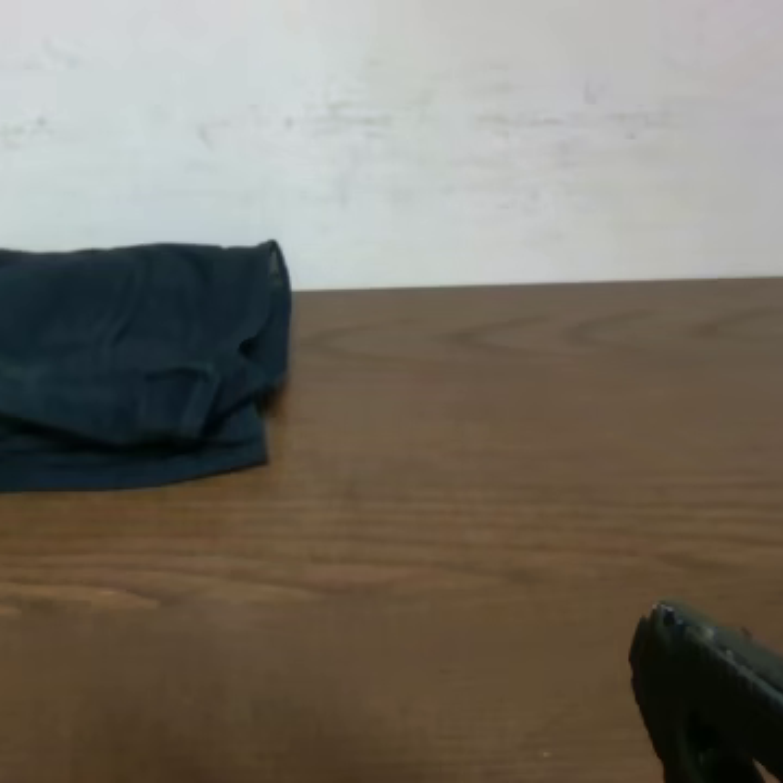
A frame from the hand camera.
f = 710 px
* **the navy garment seen at (x=79, y=377) fingertip range:** 314 mm
